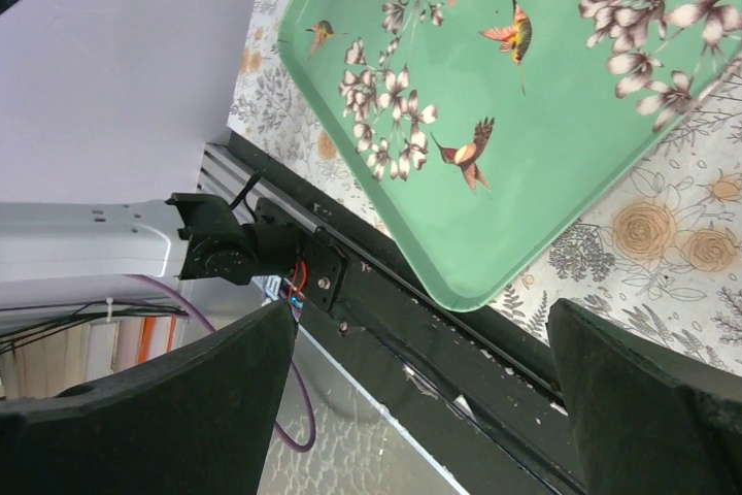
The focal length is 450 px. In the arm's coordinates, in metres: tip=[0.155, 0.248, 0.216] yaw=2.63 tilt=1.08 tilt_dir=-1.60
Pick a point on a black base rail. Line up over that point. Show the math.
Black base rail: at (395, 309)
Spot straight below the gripper: (623, 282)
Offset right in the picture ≈ -0.219 m
Offset up in the picture ≈ -0.033 m
Picture right, in the arm's axes = (cos(yaw), sin(yaw)) = (cos(2.63), sin(2.63)) = (-0.872, 0.490)
Picture up, in the arm's axes = (-sin(yaw), cos(yaw)) = (-0.490, -0.872)
Move = offset right × picture right + offset up × picture up = -0.219 × (-0.872, 0.490) + (-0.033) × (-0.490, -0.872) = (0.207, -0.079) m
Target = tip + move = (0.155, 0.248) + (0.207, -0.079) = (0.362, 0.169) m
Length of the move = √(0.207² + (-0.079)²) = 0.222 m
Lined up to begin with (within 0.02 m)? 0.222 ≥ 0.02, so no
